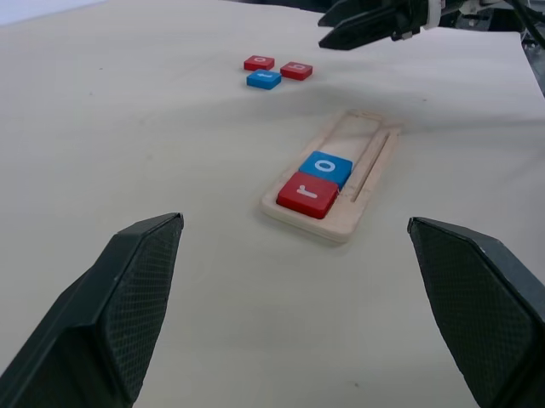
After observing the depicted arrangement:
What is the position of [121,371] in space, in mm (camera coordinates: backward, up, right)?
(-63, -31, -28)

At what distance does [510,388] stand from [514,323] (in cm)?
1.2

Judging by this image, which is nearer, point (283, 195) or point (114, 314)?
point (114, 314)

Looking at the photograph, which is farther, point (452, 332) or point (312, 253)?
point (312, 253)

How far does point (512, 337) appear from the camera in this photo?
0.061m

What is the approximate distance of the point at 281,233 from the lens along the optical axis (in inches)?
7.94

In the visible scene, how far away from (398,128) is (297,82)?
0.133m

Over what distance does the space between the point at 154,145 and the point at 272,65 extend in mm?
203

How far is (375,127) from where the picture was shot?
286mm

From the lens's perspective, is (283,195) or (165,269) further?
(283,195)

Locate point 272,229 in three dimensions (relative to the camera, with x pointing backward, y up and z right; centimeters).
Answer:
(-20.4, -1.3, 0.1)

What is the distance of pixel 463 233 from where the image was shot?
3.12 inches

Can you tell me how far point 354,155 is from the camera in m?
0.248

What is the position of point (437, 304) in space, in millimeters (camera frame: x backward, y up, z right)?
(-87, -26, 43)

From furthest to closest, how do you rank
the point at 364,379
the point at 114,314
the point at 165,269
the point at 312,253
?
the point at 312,253
the point at 364,379
the point at 165,269
the point at 114,314

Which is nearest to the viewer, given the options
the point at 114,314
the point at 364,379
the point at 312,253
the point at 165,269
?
the point at 114,314

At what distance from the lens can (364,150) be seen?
0.831ft

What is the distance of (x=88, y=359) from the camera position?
58 mm

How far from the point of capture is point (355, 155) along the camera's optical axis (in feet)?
0.814

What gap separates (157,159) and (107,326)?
0.675 ft

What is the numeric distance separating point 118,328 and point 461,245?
7.4cm

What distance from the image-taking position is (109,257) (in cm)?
6.8
